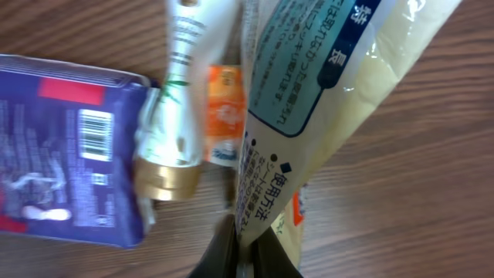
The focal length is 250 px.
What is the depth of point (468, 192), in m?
0.223
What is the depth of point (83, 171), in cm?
16.7
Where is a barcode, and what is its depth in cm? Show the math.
Pixel: (95, 120)
Opposite edges: (94, 159), (96, 111)
Size in the image = sqrt((96 - 94)^2 + (159 - 111)^2) = 48 px
Actual size ≈ 3.2 cm
Distance = focal length * actual size / size in the image = 250 * 3.2 / 48 = 16.7 cm
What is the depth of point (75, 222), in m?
0.179
